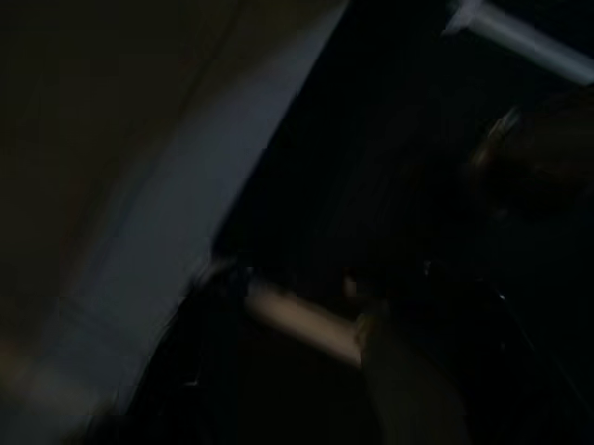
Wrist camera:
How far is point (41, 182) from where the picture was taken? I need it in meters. 0.813m.
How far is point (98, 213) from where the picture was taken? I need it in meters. 0.794m.
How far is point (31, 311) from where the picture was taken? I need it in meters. 0.785m.
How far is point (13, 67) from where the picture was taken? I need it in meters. 0.831m.
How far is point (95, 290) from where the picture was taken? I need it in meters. 0.776m.
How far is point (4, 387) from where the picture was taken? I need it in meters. 0.775m.
